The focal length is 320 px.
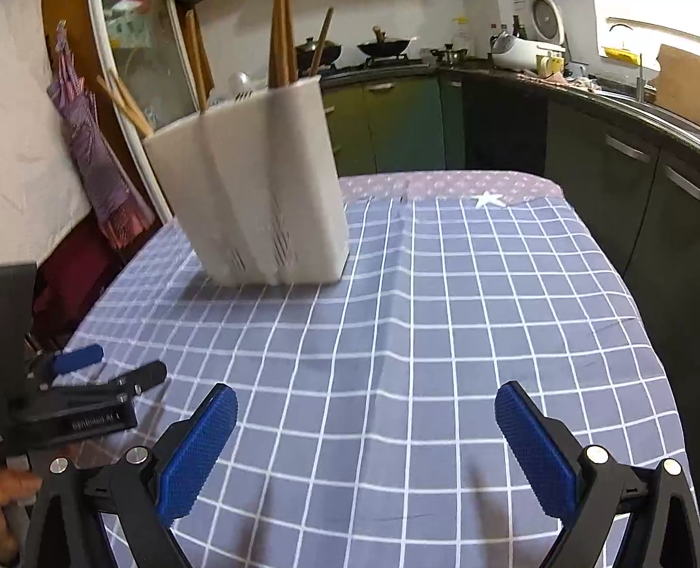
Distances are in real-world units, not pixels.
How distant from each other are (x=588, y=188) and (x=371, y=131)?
46.82 inches

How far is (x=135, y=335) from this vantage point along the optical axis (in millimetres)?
269

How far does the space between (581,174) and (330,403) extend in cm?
84.7

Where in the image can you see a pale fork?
[244,96]

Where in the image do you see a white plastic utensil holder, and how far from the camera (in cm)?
[256, 186], 21.2 cm

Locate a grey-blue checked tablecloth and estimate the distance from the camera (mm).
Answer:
[416, 331], 211 mm

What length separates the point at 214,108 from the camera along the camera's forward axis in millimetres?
174

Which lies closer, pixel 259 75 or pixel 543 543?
pixel 543 543

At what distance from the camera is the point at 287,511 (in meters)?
0.13

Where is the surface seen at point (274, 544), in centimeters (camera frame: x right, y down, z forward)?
(-4.0, 13.2, 11.9)

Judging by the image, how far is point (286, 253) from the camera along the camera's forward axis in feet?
0.83

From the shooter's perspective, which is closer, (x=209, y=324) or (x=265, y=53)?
(x=209, y=324)

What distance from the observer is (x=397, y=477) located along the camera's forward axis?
14.0 cm

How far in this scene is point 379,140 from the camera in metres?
1.59

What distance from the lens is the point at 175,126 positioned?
18.5 cm

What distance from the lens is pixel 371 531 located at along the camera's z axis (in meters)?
0.12

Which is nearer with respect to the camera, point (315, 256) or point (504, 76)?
point (315, 256)

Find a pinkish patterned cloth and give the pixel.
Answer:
(448, 184)

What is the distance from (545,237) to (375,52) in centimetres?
171.9

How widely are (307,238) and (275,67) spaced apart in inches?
5.00

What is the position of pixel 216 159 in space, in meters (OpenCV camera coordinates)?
(-0.094, -0.089, 0.200)
